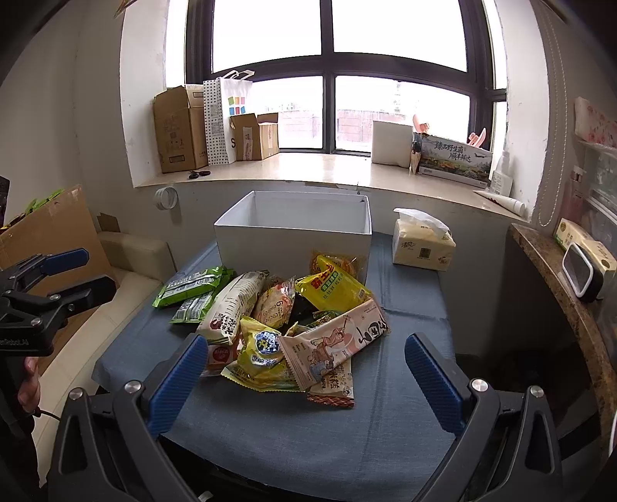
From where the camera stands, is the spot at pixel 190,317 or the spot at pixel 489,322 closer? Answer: The spot at pixel 190,317.
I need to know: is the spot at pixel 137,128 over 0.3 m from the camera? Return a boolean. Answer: True
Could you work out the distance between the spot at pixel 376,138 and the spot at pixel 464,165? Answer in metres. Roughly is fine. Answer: 0.36 m.
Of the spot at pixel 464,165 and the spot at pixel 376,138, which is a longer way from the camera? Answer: The spot at pixel 376,138.
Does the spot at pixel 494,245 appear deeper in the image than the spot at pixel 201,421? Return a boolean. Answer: True
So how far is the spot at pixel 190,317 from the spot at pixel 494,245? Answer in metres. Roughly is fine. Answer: 0.78 m.
